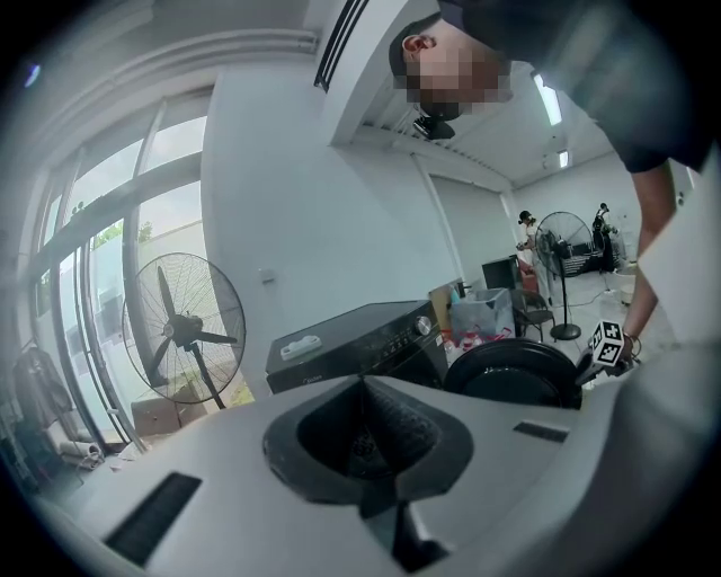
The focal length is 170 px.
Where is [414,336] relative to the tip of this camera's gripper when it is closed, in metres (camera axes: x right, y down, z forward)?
(0.178, 0.103, 0.432)

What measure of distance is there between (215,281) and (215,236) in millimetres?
505

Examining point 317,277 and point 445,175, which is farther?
point 445,175

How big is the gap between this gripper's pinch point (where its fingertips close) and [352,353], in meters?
0.358

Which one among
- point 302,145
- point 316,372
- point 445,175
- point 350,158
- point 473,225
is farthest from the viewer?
point 473,225

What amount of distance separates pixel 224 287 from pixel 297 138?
1558mm

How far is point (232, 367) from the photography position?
706 millimetres

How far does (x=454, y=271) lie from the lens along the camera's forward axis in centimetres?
193.4

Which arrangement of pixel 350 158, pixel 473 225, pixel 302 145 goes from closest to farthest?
pixel 302 145, pixel 350 158, pixel 473 225

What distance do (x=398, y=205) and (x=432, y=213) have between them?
1.751 ft

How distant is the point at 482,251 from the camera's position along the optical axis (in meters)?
2.636

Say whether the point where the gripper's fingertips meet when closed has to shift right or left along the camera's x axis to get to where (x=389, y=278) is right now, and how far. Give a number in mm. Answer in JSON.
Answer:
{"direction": "right", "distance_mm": 271}

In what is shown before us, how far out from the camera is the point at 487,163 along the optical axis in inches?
103.80

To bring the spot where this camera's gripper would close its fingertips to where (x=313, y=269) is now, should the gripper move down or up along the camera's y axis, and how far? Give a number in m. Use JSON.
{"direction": "up", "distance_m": 0.203}

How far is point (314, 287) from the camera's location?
4.065 feet

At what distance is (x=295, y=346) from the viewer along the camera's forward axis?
1.604 ft

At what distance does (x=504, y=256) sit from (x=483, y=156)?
2.174 metres

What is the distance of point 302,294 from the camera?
1199 mm

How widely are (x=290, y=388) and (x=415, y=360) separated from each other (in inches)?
15.71

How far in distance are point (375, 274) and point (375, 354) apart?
1.041 meters

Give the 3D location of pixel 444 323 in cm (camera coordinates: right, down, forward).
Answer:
(94.9, 37.9, 173.5)

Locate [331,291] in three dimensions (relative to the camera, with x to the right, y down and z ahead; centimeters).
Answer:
(-20.3, 1.2, 129.0)

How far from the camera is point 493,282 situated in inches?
78.43

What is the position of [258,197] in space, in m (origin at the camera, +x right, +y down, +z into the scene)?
(-0.772, -0.714, 1.113)

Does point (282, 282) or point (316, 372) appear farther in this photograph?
point (282, 282)

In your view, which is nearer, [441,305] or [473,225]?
[441,305]

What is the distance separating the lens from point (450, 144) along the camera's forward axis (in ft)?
6.570
